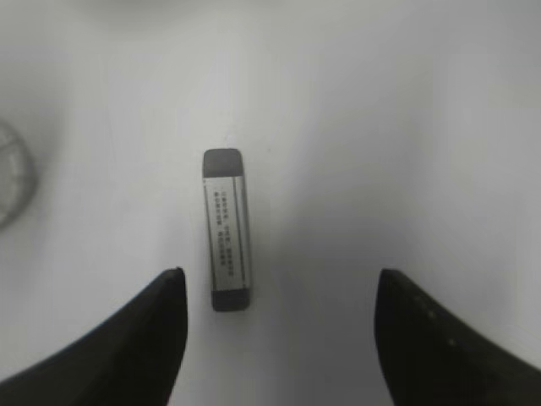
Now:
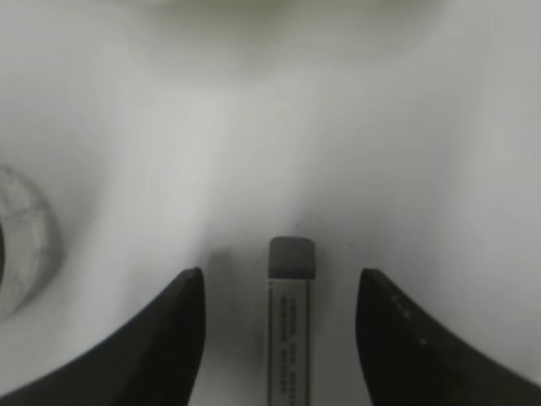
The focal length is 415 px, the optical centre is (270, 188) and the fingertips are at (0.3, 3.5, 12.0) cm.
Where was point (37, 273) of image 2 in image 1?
[16, 197]
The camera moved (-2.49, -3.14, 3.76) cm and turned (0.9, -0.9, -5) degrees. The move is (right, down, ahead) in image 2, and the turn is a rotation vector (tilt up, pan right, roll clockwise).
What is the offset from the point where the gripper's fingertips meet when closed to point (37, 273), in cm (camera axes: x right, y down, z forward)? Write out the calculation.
In image 1: (16, 197)
Lens distortion: small
With the camera's turn undone = (16, 197) rotated by (-0.9, 0.9, 5) degrees = (25, 182)
Disparity in y = 182 - 273 = -91 px
Pixels from centre = 182 - 188 = -6 px
Depth = (focal length · move down - pixels from centre · move ahead) / disparity = (415 · (-3.14) - (-6) · 3.76) / (-91) = (-1303.1 - (-22.56)) / (-91) = -1280.54 / (-91) = 14.1 cm
Right of the camera = (x - centre x) · depth / focal length = (37 - 270) · 14.1 / 415 = -7.9 cm
Down from the camera = (y - centre y) · depth / focal length = (273 - 188) · 14.1 / 415 = 2.9 cm
From the fingertips = (right, down, depth) - fingertips = (-7.9, 2.9, 14.1) - (0.3, 3.5, 12.0) = (-8.2, -0.6, 2.1) cm
Would the fingertips close on that exact spot? no
